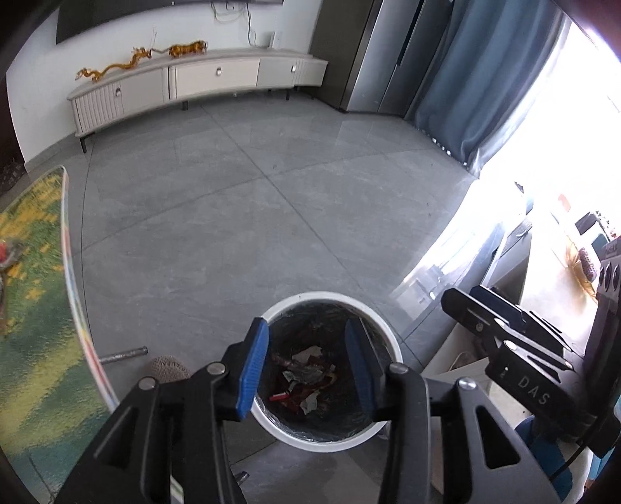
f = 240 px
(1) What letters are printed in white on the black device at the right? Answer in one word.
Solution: DAS
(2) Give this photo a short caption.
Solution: Gripper above a trash bin
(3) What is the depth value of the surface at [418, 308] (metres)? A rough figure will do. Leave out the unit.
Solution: 0.73
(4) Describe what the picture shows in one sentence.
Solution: A black gripper with blue pads on its fingers is held over a round white bin with some trash in it, on a grey tiled floor in a room with a long low cabinet and a blue curtain.
